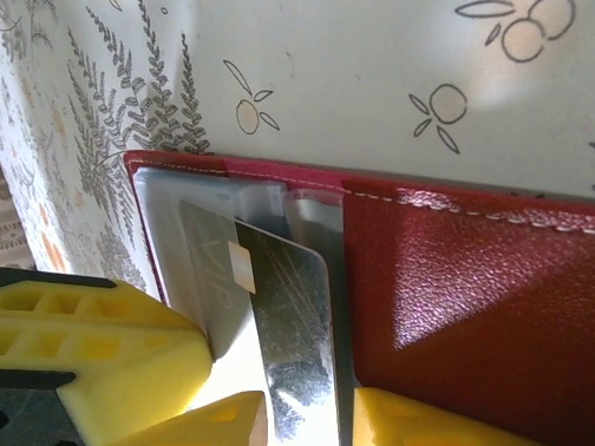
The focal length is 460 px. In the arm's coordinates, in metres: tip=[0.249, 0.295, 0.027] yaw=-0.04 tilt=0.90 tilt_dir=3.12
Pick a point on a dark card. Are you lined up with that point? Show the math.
Dark card: pixel (283, 308)
Where the gripper would land if lowered vertically: (333, 396)
Error right in the picture ≈ -0.014 m
Error up in the picture ≈ 0.015 m
Picture right, in the arm's axes = (cos(yaw), sin(yaw)) = (cos(-0.04), sin(-0.04)) = (0.999, -0.040)
Picture up, in the arm's axes = (-sin(yaw), cos(yaw)) = (0.040, 0.999)
Move = error right * picture right + error up * picture up = -0.014 * (0.999, -0.040) + 0.015 * (0.040, 0.999) = (-0.013, 0.016) m
New position = tip + move = (0.249, 0.295) + (-0.013, 0.016) = (0.236, 0.311) m
Distance to move = sqrt((-0.013)^2 + 0.016^2) = 0.021 m
Lined up (within 0.02 m)? 0.021 >= 0.02, so no
